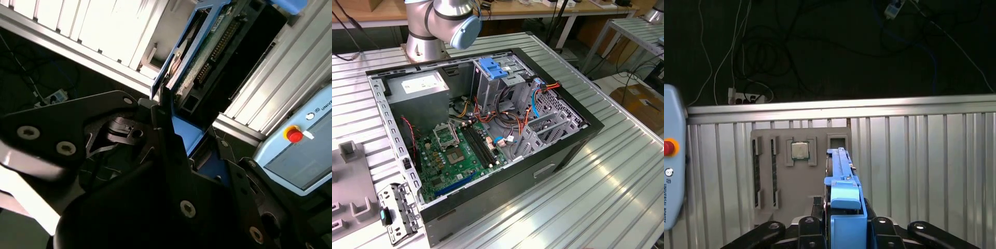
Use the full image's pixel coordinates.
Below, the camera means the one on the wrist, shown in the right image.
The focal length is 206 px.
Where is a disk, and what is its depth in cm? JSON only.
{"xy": [840, 171], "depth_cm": 17.0}
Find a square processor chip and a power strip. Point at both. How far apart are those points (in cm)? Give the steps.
Square processor chip: at (800, 151), depth ≈ 41.3 cm
Power strip: at (744, 96), depth ≈ 124.8 cm
Difference in the image plane ≈ 51.8 cm
Depth difference = 124.8 − 41.3 = 83.5 cm
Straight-line distance = √(difference in the image plane² + depth difference²) = √(51.8² + 83.5²) = 98.3 cm
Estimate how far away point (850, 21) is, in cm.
124.7
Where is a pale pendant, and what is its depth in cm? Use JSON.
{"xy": [672, 155], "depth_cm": 40.3}
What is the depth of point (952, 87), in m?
1.26
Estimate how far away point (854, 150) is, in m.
0.43
